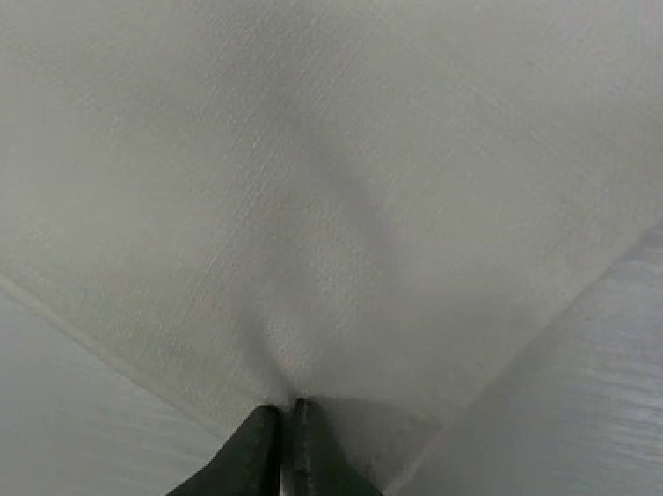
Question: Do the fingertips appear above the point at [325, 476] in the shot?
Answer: Yes.

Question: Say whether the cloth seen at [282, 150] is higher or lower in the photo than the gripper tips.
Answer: Higher.

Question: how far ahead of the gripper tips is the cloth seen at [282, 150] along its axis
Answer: 34 mm.

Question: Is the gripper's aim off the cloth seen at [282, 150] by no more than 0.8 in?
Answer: No.

